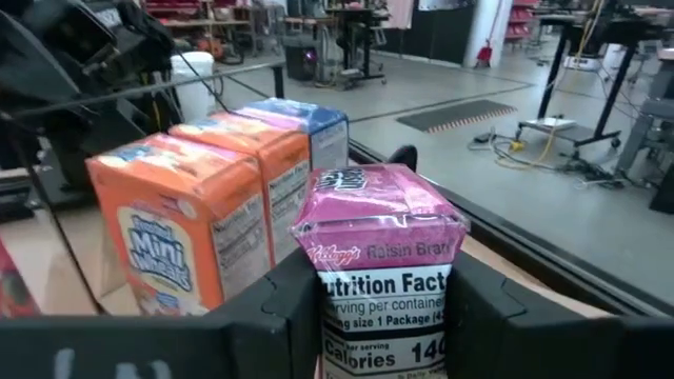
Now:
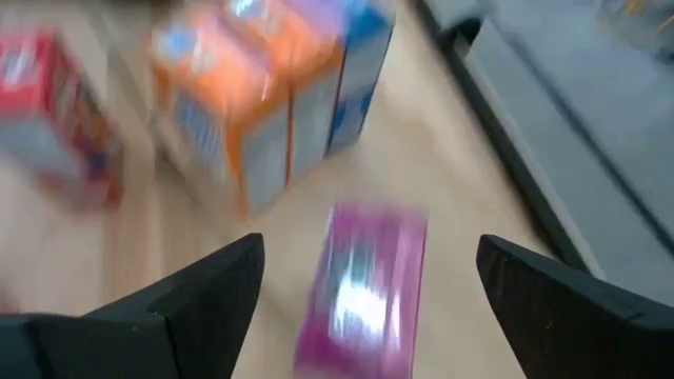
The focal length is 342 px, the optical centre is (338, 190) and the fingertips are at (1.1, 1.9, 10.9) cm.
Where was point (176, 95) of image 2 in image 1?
[127, 212]
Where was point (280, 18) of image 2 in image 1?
[239, 124]
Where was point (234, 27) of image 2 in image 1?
[189, 137]
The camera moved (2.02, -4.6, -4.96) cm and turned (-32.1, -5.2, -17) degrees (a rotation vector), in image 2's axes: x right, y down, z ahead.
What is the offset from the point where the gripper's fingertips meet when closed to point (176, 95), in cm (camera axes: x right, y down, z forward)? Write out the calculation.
In image 1: (127, 212)
Lens distortion: small
Without the rotation = (127, 212) rotated by (32.1, 5.2, 17) degrees = (167, -60)
Disparity in y = -60 - 95 = -155 px
Pixels from centre = -60 - 190 = -250 px
Depth = (focal length × move down - pixels from centre × move ahead) / disparity = (342 × (-4.6) - (-250) × (-4.96)) / (-155) = (-1573.2 - 1240) / (-155) = -2813.2 / (-155) = 18.1 cm
Right of the camera = (x - centre x) × depth / focal length = (176 - 338) × 18.1 / 342 = -8.6 cm
Down from the camera = (y - centre y) × depth / focal length = (95 - 190) × 18.1 / 342 = -5.0 cm
Offset = (right, down, depth) - fingertips = (-8.6, -5.0, 18.1) - (1.1, 1.9, 10.9) = (-9.7, -6.9, 7.2) cm
Between the fingers? no
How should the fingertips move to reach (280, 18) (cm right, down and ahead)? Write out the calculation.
In image 1: (239, 124)
Lens distortion: small
Without the rotation = (239, 124) rotated by (32.1, 5.2, 17) degrees = (309, -157)
Disparity in y = -157 - 18 = -175 px
Pixels from centre = -157 - 190 = -347 px
Depth = (focal length × move down - pixels from centre × move ahead) / disparity = (342 × (-4.6) - (-347) × (-4.96)) / (-175) = (-1573.2 - 1721.12) / (-175) = -3294.32 / (-175) = 18.8 cm
Right of the camera = (x - centre x) × depth / focal length = (280 - 338) × 18.8 / 342 = -3.2 cm
Down from the camera = (y - centre y) × depth / focal length = (18 - 190) × 18.8 / 342 = -9.5 cm
Offset = (right, down, depth) - fingertips = (-3.2, -9.5, 18.8) - (1.1, 1.9, 10.9) = (-4.3, -11.4, 7.9) cm
Between the fingers? no
